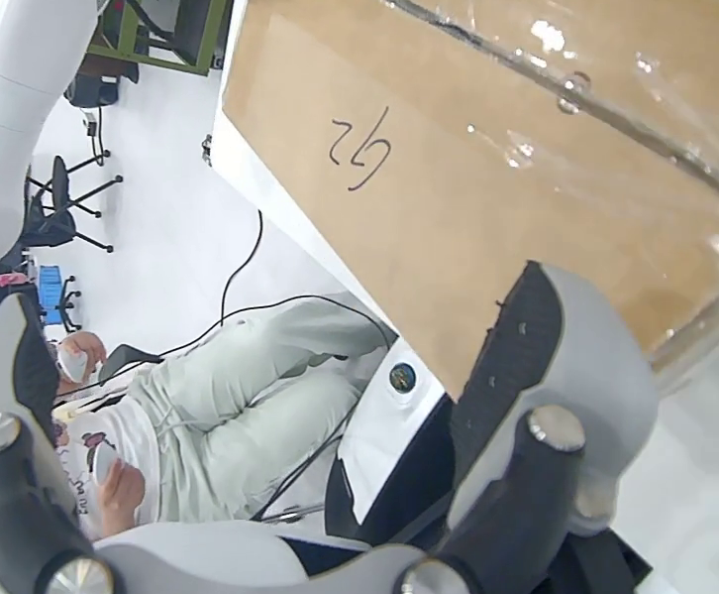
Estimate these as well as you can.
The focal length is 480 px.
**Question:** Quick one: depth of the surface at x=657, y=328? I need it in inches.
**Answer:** 5.7 in

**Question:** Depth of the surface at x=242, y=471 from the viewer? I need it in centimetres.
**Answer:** 89.8 cm

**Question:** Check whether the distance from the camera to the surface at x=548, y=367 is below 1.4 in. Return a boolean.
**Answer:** false

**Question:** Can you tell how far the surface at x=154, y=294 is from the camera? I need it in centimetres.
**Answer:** 259.0 cm

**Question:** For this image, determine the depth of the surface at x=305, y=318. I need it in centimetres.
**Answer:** 91.3 cm

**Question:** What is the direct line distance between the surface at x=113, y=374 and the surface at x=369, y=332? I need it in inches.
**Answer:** 25.6 in

